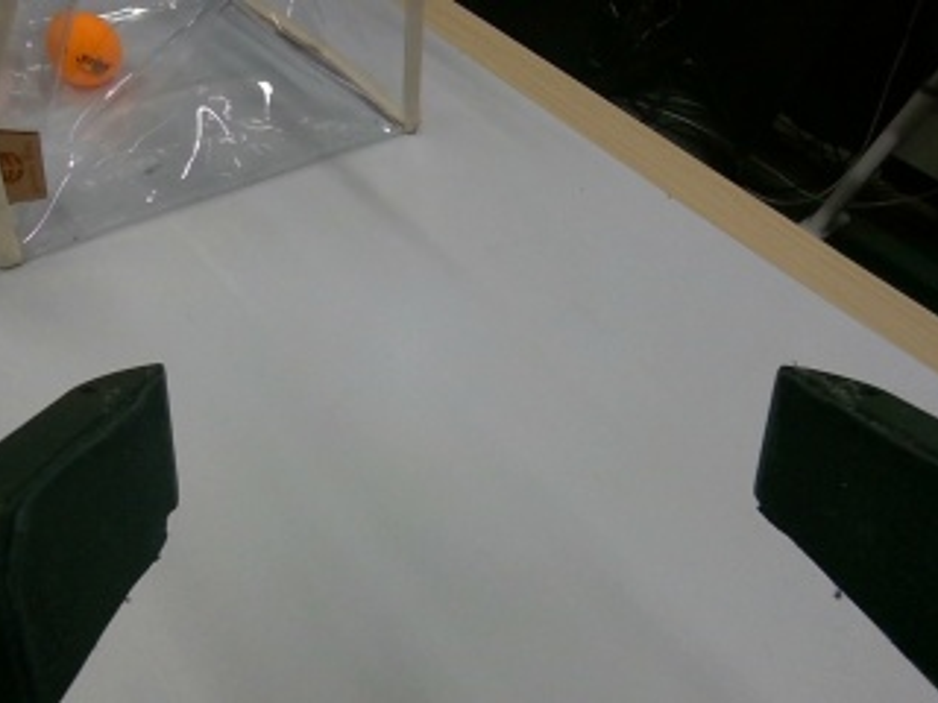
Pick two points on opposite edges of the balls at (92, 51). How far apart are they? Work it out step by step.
Actual size: about 4.0 cm
Opposite edges: (48, 51), (121, 51)
Size in pixels = 121 - 48 = 73 px
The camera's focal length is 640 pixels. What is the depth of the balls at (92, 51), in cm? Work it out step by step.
Depth = focal length * actual size / size in pixels = 640 * 4.0 / 73 = 35.1 cm
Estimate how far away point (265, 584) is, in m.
0.217
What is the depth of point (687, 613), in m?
0.235
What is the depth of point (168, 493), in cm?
8.4
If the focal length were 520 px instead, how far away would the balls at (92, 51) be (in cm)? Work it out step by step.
Depth = focal length * actual size / size in pixels = 520 * 4.0 / 73 = 28.5 cm
